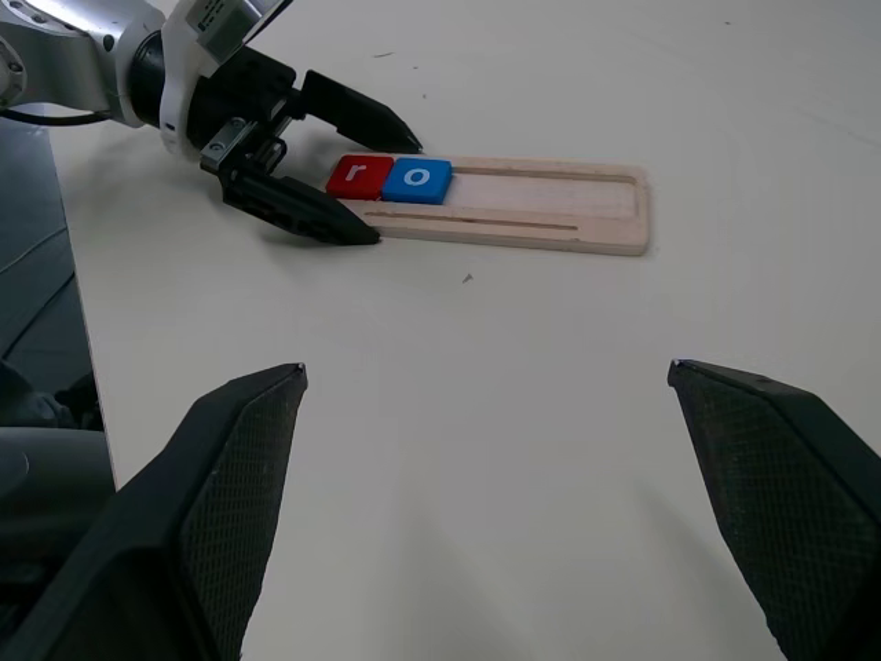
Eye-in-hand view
Quick check: width of the small blue block located at (417, 179), in inches? Tell me briefly. -> Maybe 1.3 inches.
